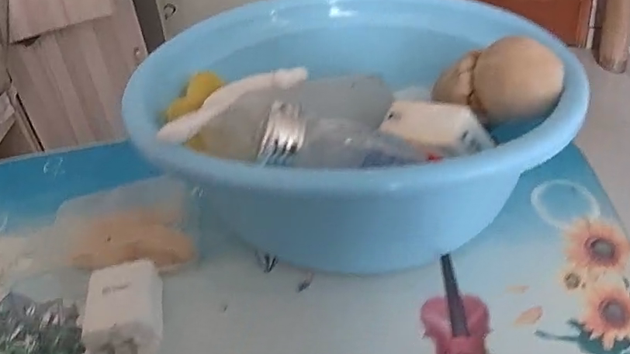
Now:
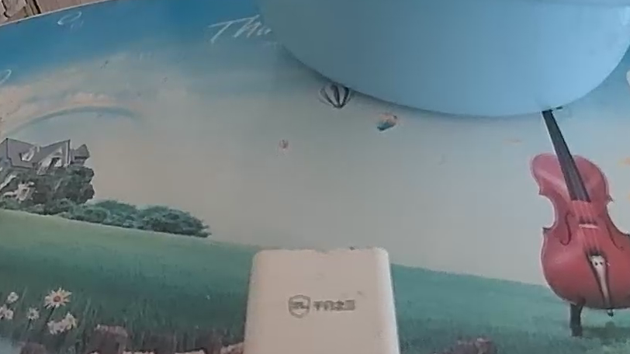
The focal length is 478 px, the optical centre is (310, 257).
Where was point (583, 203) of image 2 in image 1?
[463, 338]
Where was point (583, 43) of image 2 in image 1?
[451, 211]
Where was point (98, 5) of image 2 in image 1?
[77, 152]
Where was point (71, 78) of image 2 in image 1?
[59, 234]
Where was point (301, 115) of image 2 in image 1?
[238, 279]
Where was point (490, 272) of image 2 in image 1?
out of view
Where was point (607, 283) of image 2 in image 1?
out of view
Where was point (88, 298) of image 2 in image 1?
out of view
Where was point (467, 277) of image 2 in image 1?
out of view
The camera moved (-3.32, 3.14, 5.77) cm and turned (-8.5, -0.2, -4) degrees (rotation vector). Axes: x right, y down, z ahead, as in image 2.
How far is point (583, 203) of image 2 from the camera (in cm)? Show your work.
Same point in image 1: (463, 338)
Lens distortion: too large to triangulate
Depth by eye ≈ 16.0 cm
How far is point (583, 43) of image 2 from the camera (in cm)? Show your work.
Same point in image 1: (451, 211)
Lens distortion: too large to triangulate
Depth by eye ≈ 13.8 cm
